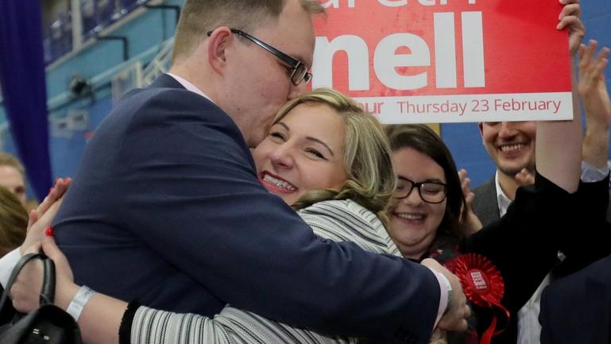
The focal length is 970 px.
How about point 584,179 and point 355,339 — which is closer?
point 355,339

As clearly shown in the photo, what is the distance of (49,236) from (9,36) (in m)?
6.24

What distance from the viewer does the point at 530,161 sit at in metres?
3.30

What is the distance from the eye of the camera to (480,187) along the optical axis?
3.52m

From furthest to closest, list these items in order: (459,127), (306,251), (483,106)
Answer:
1. (459,127)
2. (483,106)
3. (306,251)

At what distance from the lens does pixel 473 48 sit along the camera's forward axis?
2391 mm

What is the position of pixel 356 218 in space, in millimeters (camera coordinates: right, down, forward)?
(91, 82, 1728)

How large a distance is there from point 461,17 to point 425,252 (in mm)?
741

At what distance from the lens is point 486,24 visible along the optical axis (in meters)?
2.40

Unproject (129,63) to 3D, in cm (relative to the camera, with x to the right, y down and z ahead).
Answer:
(-232, -143, 1269)

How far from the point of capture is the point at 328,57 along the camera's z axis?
244 centimetres

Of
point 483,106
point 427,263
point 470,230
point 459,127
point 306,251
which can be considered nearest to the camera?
point 306,251

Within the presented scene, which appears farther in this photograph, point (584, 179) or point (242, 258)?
point (584, 179)

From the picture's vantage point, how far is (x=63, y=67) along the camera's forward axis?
52.5ft

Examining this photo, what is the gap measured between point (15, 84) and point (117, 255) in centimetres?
643

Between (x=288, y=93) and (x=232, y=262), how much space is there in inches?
17.5

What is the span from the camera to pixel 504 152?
3365 mm

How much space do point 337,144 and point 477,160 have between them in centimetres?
363

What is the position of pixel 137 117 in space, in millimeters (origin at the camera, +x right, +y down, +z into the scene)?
(-265, -85, 1517)

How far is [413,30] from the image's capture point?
2.42 m

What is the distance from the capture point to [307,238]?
1482 mm

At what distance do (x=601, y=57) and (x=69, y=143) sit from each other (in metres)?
12.6
